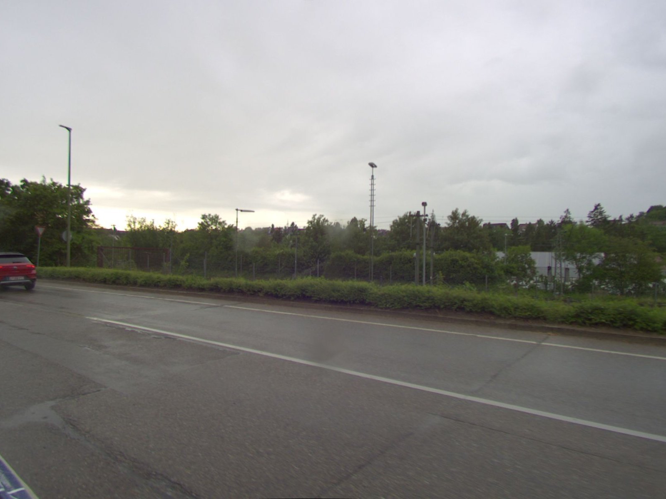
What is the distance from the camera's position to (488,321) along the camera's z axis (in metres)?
8.43

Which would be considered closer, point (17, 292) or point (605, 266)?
point (17, 292)

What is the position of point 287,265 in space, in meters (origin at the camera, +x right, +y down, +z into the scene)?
(-7.34, 2.52, 66.11)

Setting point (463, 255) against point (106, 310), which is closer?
point (106, 310)

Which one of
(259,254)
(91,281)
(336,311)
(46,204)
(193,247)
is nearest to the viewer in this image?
(336,311)

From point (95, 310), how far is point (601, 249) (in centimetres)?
5370

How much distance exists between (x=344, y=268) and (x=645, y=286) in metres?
35.2

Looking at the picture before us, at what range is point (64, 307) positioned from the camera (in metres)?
11.2

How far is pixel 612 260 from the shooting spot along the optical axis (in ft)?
158

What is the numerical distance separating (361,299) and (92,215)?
2800cm

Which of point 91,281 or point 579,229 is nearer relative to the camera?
point 91,281

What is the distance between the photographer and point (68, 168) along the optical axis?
2219 centimetres

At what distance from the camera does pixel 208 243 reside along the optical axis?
7612 centimetres

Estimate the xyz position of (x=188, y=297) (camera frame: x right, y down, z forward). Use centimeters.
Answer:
(-488, 157, 1382)

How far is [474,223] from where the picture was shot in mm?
61754

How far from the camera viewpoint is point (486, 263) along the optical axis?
172 feet

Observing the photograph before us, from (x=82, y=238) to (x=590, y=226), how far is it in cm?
5354

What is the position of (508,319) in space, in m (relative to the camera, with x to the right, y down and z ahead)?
(3.49, 1.36, 8.47)

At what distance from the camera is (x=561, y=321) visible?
26.9 feet

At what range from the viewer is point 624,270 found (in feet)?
156

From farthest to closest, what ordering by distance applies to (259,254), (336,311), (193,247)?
(193,247)
(259,254)
(336,311)

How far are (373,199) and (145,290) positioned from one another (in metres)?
27.4

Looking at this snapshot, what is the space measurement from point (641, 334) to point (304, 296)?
7.65 metres
